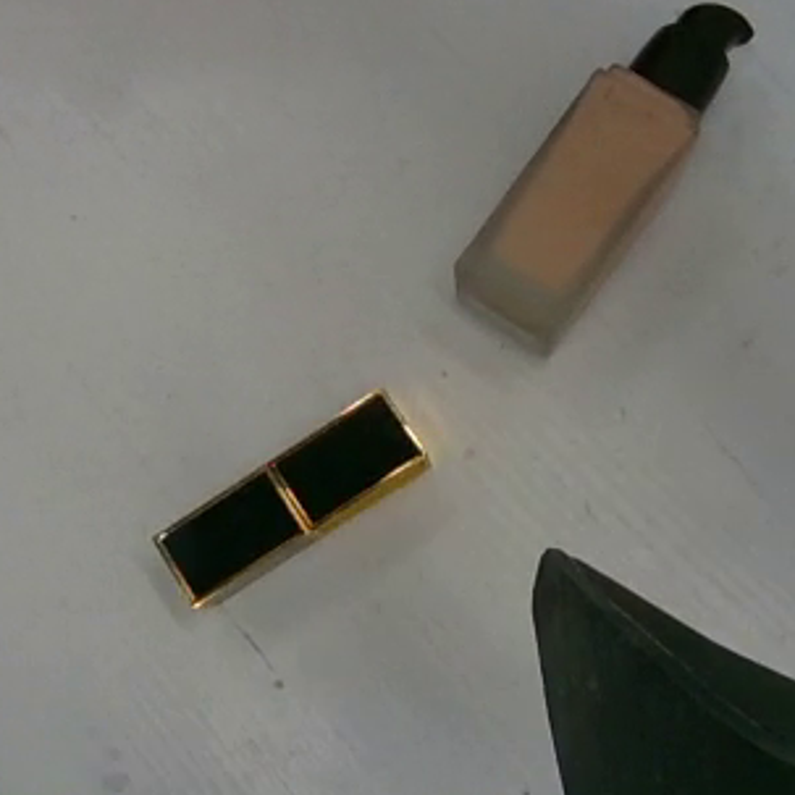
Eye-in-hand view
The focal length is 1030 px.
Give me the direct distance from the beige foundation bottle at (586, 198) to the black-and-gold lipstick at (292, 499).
A straight line from the beige foundation bottle to the black-and-gold lipstick would be 10.8cm long.
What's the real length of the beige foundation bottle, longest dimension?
Taking its longest dimension, the beige foundation bottle measures about 10.0cm.
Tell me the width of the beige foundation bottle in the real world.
A grasp on the beige foundation bottle requires a jaw opening of about 3.1cm.
